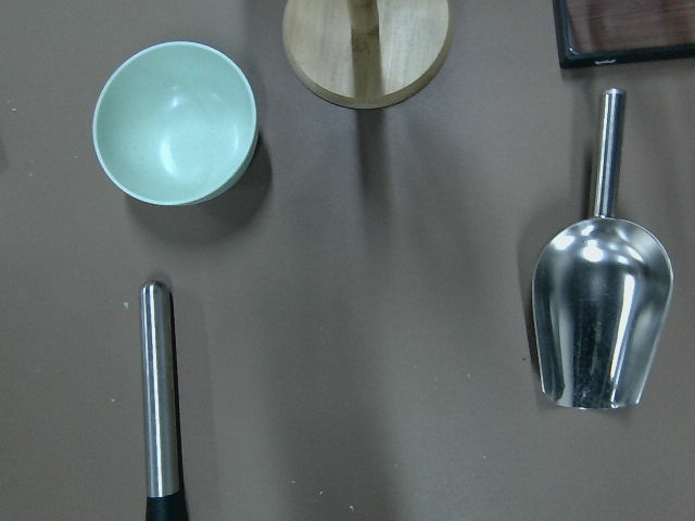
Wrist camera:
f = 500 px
Measure the surface at [143, 274] to the surface at [192, 214], straight line. Report lengths in cm.
6.8
Quick one: depth of the surface at [464, 202] in cm?
41.8
The surface at [380, 201] to the surface at [464, 202], how far in cm?
7.0
Under 20 centimeters from the camera, the surface at [192, 214]?
Nope
How big is the depth gap between the surface at [25, 122] and the surface at [358, 416] in cm?
6.3
depth from camera for the surface at [143, 274]
Report lengths in cm.
44.1
How far back from the lens is the surface at [380, 201] in cm?
42.6
Could you estimate how far the surface at [392, 308] is from the camera in cm?
41.4
